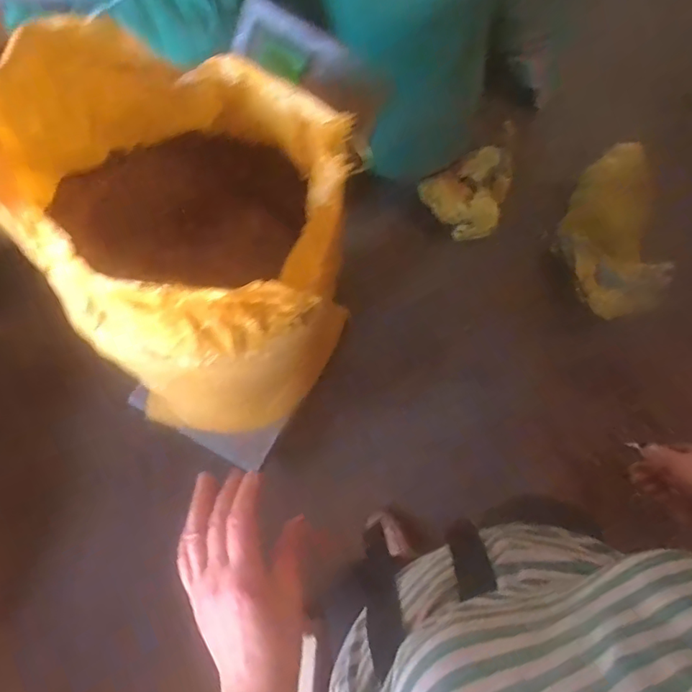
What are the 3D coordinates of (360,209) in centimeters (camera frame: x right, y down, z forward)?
(4.9, -45.7, 165.1)

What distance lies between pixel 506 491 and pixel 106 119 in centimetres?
135.2

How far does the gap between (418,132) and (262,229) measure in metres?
0.775

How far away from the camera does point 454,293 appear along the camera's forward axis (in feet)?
5.495

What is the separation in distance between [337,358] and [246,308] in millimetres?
1092

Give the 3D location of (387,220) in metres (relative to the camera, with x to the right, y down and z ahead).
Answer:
(0.138, -0.418, 1.639)

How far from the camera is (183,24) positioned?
952mm

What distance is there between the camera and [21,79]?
22.86 inches

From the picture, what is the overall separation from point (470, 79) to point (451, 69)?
2.30 inches

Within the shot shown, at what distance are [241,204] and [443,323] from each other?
1.077m

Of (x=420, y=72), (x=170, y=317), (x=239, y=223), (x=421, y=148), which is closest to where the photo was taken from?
(x=170, y=317)

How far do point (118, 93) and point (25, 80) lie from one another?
0.105 metres

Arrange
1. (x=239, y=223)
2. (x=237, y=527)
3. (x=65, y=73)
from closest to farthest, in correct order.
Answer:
(x=237, y=527), (x=65, y=73), (x=239, y=223)

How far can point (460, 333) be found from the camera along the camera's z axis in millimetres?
1611

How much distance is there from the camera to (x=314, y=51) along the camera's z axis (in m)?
0.702

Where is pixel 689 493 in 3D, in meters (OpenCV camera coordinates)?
(0.420, 0.180, 0.603)

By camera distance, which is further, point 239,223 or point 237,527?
point 239,223

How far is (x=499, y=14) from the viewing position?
5.030 ft

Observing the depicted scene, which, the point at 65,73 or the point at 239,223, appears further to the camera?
the point at 239,223

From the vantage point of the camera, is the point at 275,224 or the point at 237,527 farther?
the point at 275,224

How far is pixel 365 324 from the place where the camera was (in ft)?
6.212

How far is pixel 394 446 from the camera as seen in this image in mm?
1586

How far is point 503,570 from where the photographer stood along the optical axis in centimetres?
43.0
